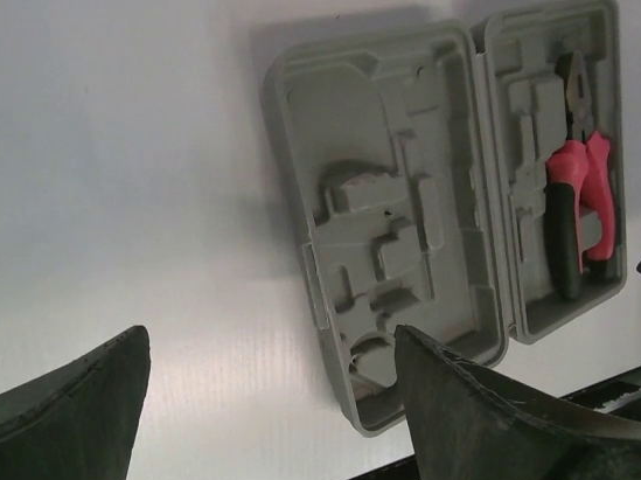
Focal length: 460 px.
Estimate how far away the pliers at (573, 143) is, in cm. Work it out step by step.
Physical size ≈ 15.2 cm
Edges: (566, 54), (583, 271)
Size in the image = √((583 - 566)² + (271 - 54)²) = 218 px
Distance from the camera = focal length · physical size / size in the image = 460 · 15.2 / 218 = 32.1 cm
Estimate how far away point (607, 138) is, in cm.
30.8
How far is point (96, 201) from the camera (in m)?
0.19
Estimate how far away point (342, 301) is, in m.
0.25
